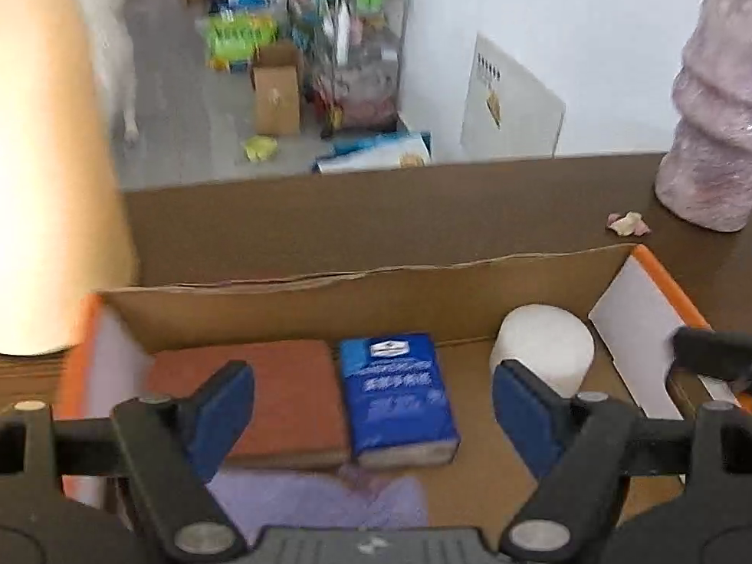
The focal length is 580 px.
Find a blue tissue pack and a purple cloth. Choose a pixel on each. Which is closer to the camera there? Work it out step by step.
Blue tissue pack: pixel (398, 399), depth ≈ 28.9 cm
Purple cloth: pixel (326, 499), depth ≈ 22.5 cm
Comparison: 22.5 < 28.9
Closer to the camera: purple cloth
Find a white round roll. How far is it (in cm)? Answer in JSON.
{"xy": [544, 349], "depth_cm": 31.5}
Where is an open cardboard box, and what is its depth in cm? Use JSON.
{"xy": [379, 296], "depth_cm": 31.5}
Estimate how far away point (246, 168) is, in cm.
191.9
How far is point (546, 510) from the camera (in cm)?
6.5
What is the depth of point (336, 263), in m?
0.411
